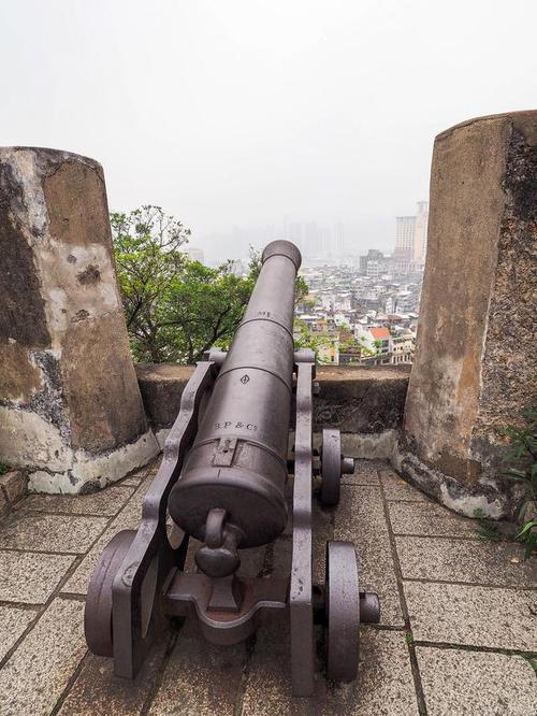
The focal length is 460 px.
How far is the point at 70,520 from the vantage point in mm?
2830

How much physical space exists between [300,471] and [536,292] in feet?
5.13

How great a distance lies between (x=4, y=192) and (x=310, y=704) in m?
2.92

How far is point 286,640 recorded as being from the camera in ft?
6.50

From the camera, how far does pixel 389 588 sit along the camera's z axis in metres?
2.24

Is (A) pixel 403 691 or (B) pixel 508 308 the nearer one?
(A) pixel 403 691

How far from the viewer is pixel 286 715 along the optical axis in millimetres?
1675

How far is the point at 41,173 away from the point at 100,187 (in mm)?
407

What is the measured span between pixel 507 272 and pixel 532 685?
1.84m

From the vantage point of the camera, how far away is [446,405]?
282 cm

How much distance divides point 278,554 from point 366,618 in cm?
79

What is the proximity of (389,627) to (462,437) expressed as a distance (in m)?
1.18

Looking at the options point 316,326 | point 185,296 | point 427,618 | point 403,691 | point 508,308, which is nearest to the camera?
point 403,691

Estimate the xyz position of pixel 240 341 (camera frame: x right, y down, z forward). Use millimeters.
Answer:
(-157, -92, 2539)

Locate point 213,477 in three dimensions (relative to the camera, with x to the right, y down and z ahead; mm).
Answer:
(-201, 435, 1667)

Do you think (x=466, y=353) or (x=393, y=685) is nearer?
(x=393, y=685)

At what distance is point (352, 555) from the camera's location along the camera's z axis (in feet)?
6.18

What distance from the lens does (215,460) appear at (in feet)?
5.73

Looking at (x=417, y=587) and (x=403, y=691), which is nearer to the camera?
(x=403, y=691)

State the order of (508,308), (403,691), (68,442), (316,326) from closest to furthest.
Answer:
(403,691) < (508,308) < (68,442) < (316,326)

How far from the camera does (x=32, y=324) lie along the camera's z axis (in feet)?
9.29

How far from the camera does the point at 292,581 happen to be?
1714 millimetres

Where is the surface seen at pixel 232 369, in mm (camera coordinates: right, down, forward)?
(-181, 57, 2311)
